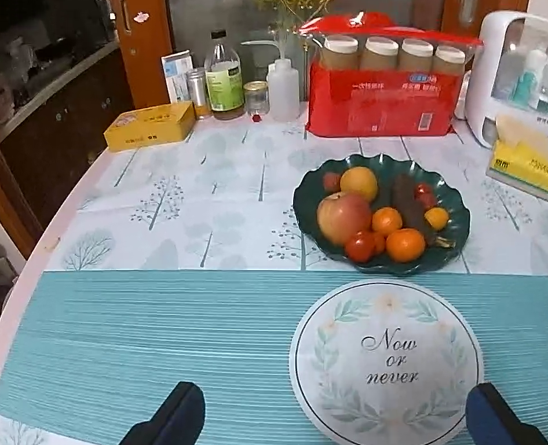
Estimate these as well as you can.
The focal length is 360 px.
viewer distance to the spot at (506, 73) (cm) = 57.1
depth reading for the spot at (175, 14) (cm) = 69.7
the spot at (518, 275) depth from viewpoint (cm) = 38.4
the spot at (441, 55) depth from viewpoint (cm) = 53.6
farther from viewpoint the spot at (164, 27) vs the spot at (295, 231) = spot at (164, 27)
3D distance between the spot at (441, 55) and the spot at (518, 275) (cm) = 40.3
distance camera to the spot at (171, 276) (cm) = 43.4
